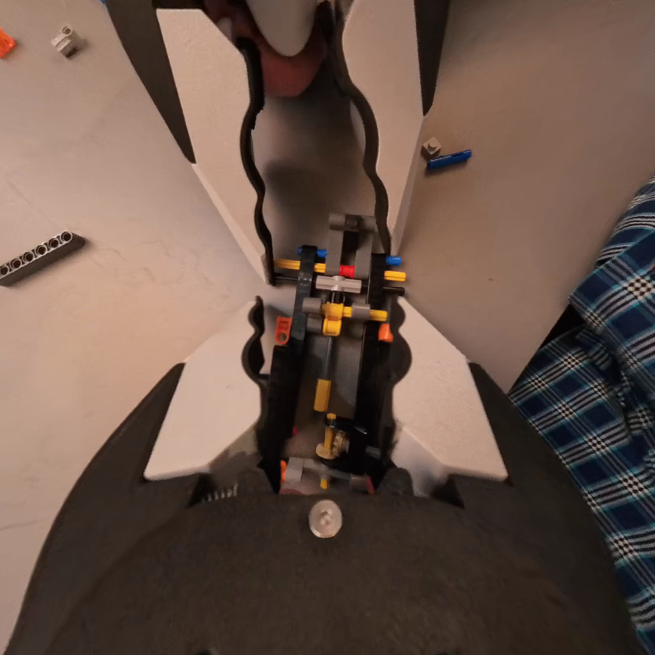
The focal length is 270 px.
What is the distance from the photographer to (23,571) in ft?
0.489

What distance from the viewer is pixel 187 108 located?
0.097 metres

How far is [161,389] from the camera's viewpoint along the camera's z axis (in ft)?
0.263

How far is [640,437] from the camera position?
0.144 metres

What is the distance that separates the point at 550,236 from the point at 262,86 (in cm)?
16.4

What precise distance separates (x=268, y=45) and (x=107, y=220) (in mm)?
130

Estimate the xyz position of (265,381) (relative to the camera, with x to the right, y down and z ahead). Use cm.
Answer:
(-3.4, 2.9, 15.1)

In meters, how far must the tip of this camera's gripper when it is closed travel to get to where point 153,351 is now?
0.105

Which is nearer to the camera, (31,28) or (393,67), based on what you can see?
(393,67)

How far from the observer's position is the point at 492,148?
0.526 ft

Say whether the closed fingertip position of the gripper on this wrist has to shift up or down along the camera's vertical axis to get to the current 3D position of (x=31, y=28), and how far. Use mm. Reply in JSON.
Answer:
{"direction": "up", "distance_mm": 177}

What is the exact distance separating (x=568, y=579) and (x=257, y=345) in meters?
0.095

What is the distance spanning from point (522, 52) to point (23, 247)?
321mm

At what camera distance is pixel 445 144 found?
0.162m

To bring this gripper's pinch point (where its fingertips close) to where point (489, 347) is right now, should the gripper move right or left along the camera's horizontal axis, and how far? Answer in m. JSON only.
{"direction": "right", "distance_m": 0.089}

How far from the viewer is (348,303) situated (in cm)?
15.3

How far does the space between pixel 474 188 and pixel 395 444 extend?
0.157 meters

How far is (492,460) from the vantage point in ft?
0.204

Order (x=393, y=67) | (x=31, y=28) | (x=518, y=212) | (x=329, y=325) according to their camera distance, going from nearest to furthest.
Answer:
1. (x=393, y=67)
2. (x=329, y=325)
3. (x=518, y=212)
4. (x=31, y=28)

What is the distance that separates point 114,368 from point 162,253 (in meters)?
0.072

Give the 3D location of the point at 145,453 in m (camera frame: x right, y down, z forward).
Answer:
(-0.042, 0.029, 0.064)

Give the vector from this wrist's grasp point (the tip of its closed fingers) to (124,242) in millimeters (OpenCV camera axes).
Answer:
(-121, -35, 12)

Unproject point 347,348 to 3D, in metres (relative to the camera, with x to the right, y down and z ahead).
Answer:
(0.011, 0.012, 0.154)

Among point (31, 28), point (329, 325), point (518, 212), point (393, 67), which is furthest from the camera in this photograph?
point (31, 28)

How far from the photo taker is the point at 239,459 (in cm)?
6.7

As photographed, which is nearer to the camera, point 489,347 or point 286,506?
point 286,506

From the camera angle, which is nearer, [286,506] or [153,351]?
[286,506]
